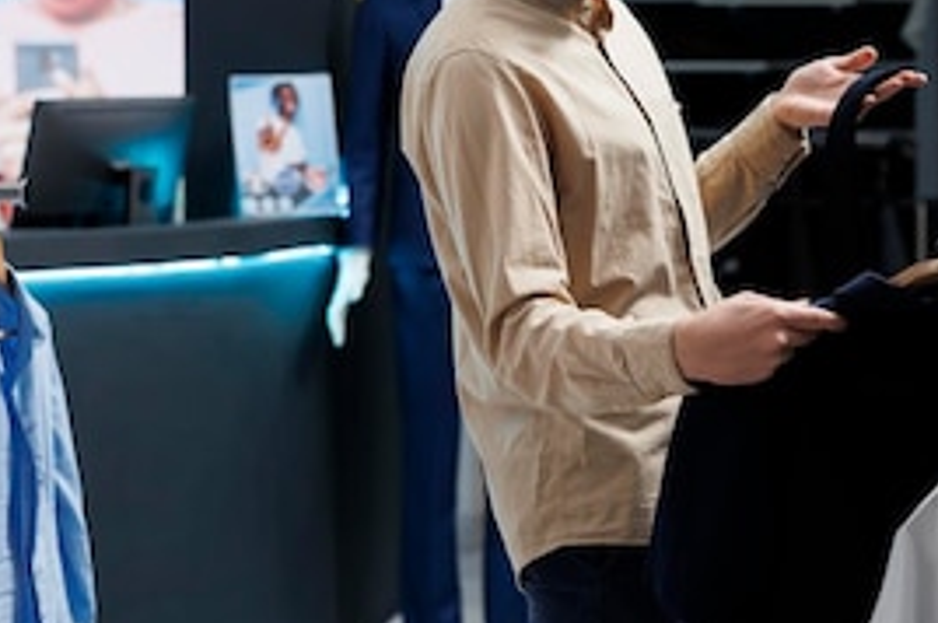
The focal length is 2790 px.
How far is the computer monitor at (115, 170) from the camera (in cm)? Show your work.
Endpoints: (22, 160), (186, 159)
True size ≈ 32.9 cm
Size in the image = √((186 - 22)² + (160 - 159)²) = 164 px
Distance = focal length · true size / size in the image = 2790 · 32.9 / 164 = 559.7 cm
